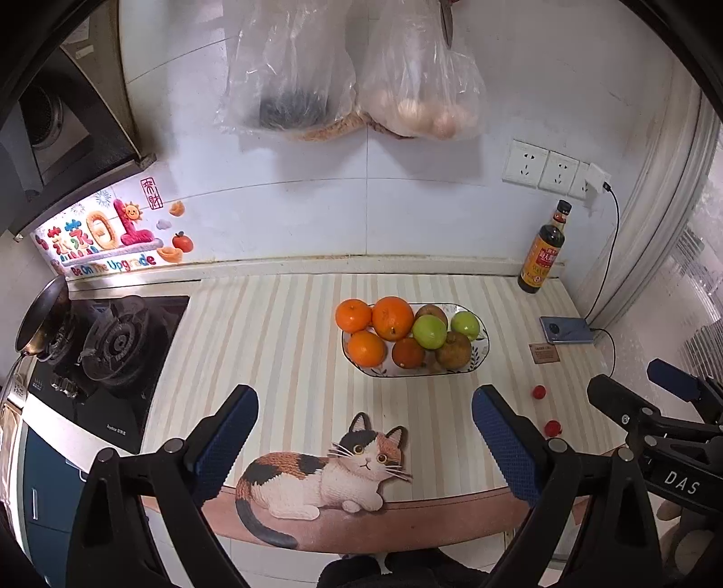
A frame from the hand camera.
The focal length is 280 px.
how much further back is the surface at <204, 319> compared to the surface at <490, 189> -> around 7.5 centimeters
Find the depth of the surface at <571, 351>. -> around 49.2 centimeters
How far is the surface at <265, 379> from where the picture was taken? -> around 46.5 centimeters
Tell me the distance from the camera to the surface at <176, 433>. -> around 38.2 centimeters
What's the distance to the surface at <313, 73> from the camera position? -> around 24.4 centimeters
